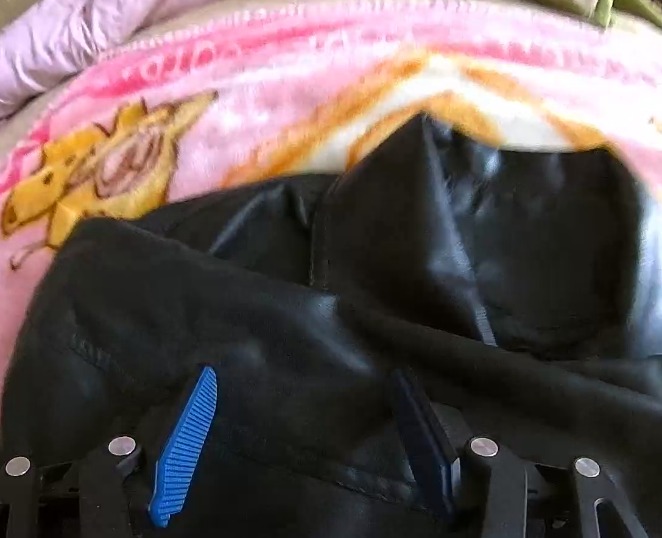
Looking at this photo, is the spot at <20, 115> farther from the camera than the spot at <273, 175>? Return a boolean.
Answer:
True
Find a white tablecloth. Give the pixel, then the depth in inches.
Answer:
This photo doesn't show any white tablecloth.
In this image, which is closer: the jacket at pixel <367, 319> or the spot at <77, 66>?
Answer:
Closer: the jacket at pixel <367, 319>
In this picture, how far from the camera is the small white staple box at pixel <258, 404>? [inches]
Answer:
I can't find the small white staple box in this picture.
